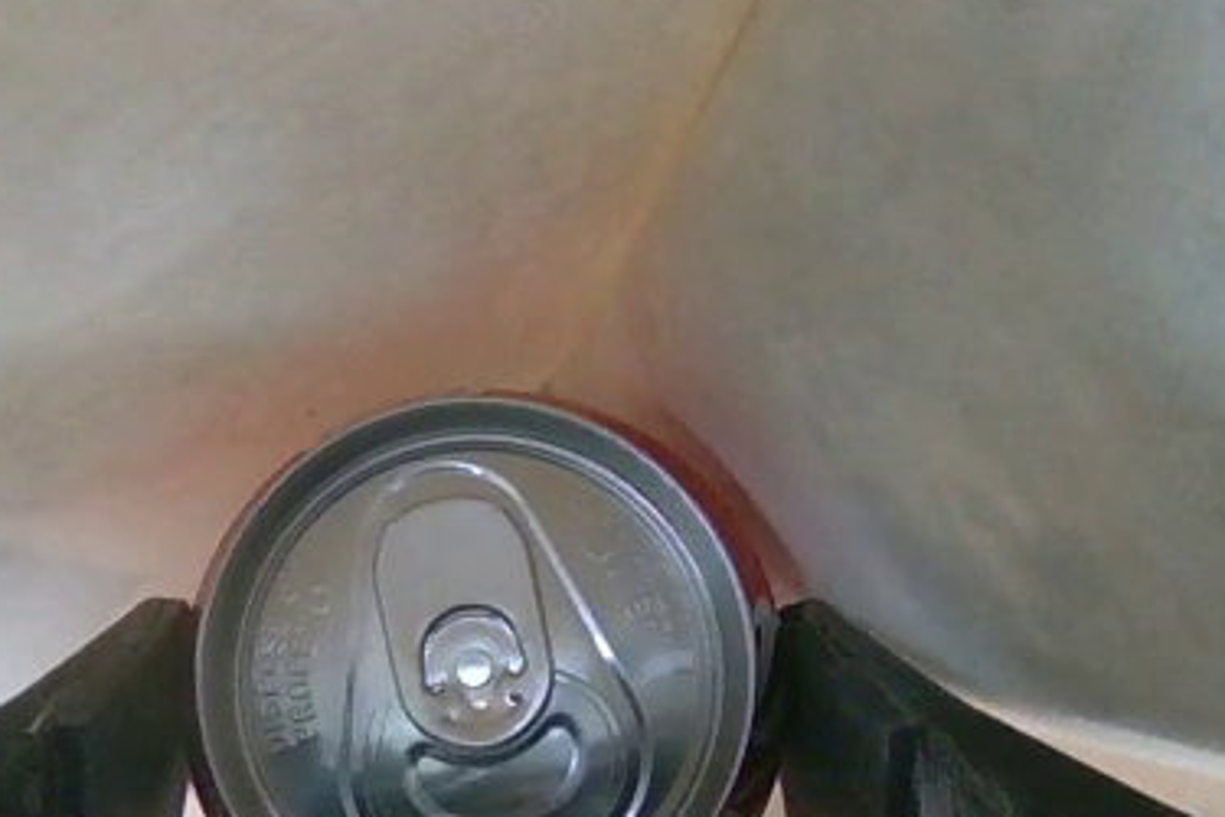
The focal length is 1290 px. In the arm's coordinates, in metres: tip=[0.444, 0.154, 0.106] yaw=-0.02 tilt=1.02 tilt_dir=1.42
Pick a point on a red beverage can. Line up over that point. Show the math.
Red beverage can: pixel (478, 684)
Where the gripper would land: (488, 627)
Gap right in the picture ≈ -0.007 m
Gap up in the picture ≈ -0.005 m
Picture right, in the arm's axes = (cos(yaw), sin(yaw)) = (cos(-0.02), sin(-0.02)) = (1.000, -0.020)
Picture up, in the arm's axes = (-sin(yaw), cos(yaw)) = (0.020, 1.000)
Move = gap right × picture right + gap up × picture up = -0.007 × (1.000, -0.020) + (-0.005) × (0.020, 1.000) = (-0.007, -0.005) m
Target = tip + move = (0.444, 0.154) + (-0.007, -0.005) = (0.437, 0.149) m
Distance to move = √((-0.007)² + (-0.005)²) = 0.009 m
Lined up before moving (within 0.02 m)? 0.009 < 0.02, so yes
